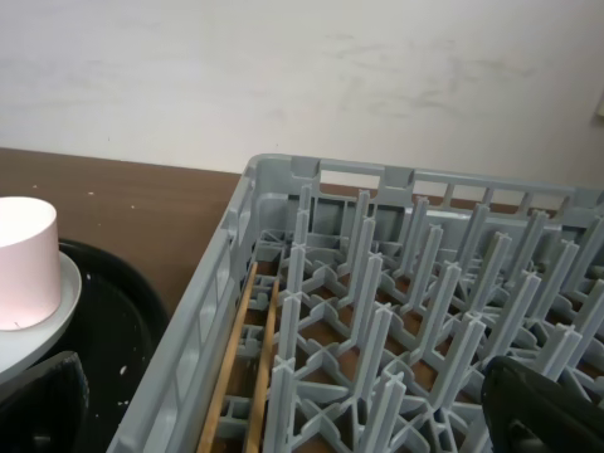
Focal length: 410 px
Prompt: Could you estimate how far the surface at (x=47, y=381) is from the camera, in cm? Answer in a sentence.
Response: The depth of the surface at (x=47, y=381) is 7.7 centimeters.

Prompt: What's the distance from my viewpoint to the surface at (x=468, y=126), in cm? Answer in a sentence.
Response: The distance from the camera to the surface at (x=468, y=126) is 57.3 centimeters.

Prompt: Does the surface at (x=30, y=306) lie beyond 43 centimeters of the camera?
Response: No

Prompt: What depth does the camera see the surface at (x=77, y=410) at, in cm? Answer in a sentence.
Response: The surface at (x=77, y=410) appears at a camera distance of 8.9 centimeters.

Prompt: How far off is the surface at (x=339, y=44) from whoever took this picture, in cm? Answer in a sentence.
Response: The surface at (x=339, y=44) appears at a camera distance of 53.4 centimeters.

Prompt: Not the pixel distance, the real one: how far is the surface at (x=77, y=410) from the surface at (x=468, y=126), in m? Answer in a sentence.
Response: The real-world distance between the surface at (x=77, y=410) and the surface at (x=468, y=126) is approximately 0.587 meters.

